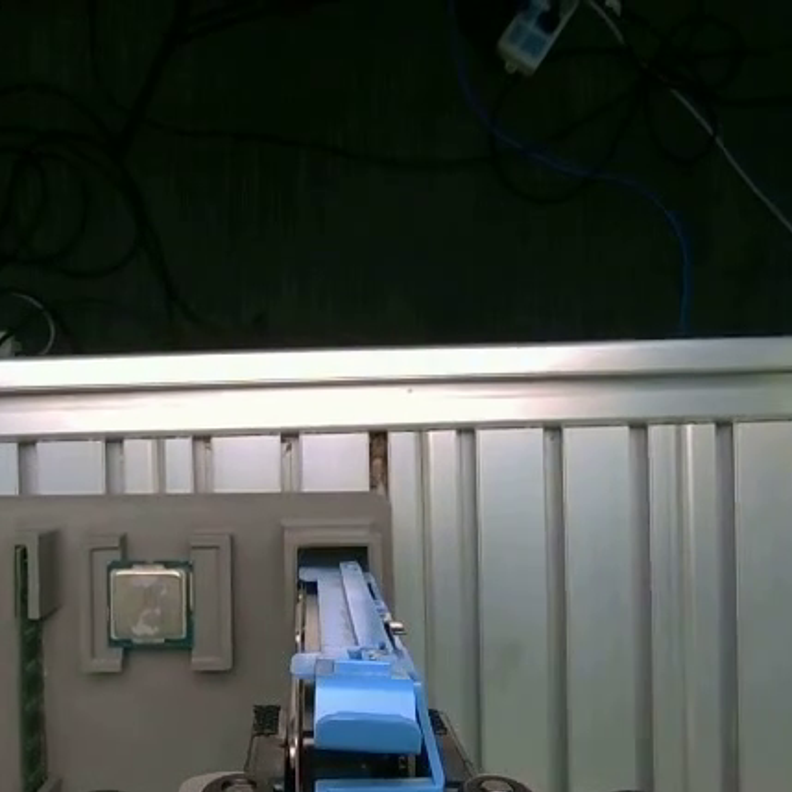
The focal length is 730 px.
Operator: How wide is the processor chip, for grasping purposes in mm?
Robot: About 35 mm.
Operator: Using depth, how far is the ribbed metal table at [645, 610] from the grey fixture plate at [154, 528] in mm?
Robot: About 227 mm.
Operator: Which has the larger depth value, the ribbed metal table or the blue side rail?
Robot: The ribbed metal table.
Operator: Say the depth of the processor chip. Give it in mm.
Robot: About 311 mm.
